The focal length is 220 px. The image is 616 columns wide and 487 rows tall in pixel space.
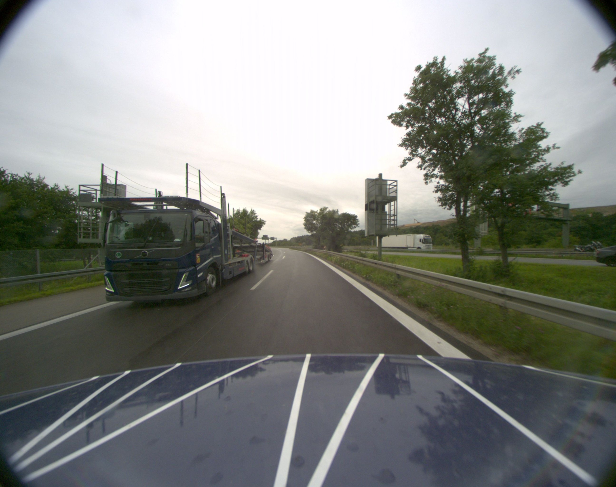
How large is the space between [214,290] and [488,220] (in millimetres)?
16492

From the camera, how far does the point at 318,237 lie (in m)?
44.9

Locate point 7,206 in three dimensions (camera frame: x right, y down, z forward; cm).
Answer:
(-3082, -396, 2212)

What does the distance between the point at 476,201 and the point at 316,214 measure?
33.4 m

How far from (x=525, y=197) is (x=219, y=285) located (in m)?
16.8

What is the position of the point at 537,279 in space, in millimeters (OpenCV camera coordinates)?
(14327, 2066, 13550)

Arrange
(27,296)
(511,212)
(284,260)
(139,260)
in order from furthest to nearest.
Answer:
1. (284,260)
2. (511,212)
3. (27,296)
4. (139,260)

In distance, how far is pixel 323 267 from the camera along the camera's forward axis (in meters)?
14.7

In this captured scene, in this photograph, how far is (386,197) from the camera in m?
12.8

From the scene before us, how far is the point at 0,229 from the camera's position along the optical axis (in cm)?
2137

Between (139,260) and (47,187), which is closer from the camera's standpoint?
(139,260)

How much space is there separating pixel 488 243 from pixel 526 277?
149 ft

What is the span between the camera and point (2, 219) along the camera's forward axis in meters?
26.0

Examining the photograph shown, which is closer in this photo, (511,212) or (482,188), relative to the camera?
(482,188)

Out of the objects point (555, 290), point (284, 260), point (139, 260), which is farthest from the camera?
point (284, 260)

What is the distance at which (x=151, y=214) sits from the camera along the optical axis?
6.74m

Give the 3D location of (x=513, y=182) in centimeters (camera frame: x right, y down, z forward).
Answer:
(1098, -341, 1162)

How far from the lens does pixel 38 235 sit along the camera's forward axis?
27758 millimetres

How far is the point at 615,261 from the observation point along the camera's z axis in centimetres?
1454

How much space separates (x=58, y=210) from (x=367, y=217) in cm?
4332

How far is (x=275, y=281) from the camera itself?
32.4 feet

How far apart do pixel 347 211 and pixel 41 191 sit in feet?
142
